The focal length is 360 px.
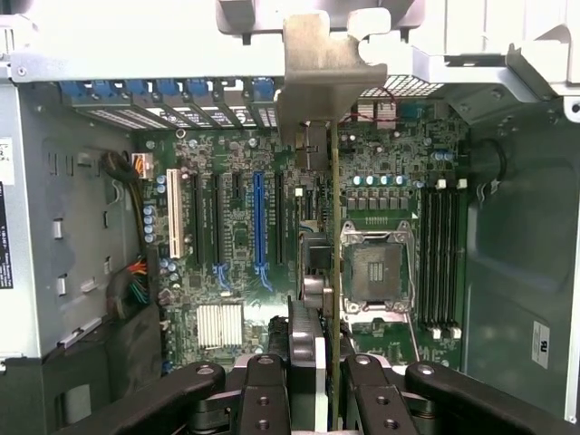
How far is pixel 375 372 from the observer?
0.328ft

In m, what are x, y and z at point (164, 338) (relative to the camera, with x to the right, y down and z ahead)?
(-0.128, 0.120, 0.366)

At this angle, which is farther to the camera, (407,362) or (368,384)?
(407,362)

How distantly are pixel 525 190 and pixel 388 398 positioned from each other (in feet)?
0.795

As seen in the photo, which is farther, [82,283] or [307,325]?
[82,283]

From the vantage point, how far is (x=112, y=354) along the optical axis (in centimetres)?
25.6

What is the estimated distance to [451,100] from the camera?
288 millimetres

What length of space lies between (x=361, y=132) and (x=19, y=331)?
30.9 cm

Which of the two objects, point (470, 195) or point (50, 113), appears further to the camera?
point (470, 195)

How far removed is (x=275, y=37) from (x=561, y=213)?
0.291m

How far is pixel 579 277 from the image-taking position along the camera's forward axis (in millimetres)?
209

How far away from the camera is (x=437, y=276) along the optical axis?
1.175ft

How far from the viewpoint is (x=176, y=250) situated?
1.135 ft

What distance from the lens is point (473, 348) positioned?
346 mm

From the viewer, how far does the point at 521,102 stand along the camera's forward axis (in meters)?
0.217

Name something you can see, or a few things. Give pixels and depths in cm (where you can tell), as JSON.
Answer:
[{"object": "gpu", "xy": [334, 263]}, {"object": "processor socket", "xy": [373, 273], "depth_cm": 35.8}]

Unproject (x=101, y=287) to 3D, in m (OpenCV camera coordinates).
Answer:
(-0.153, 0.054, 0.289)

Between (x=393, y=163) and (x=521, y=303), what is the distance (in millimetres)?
162
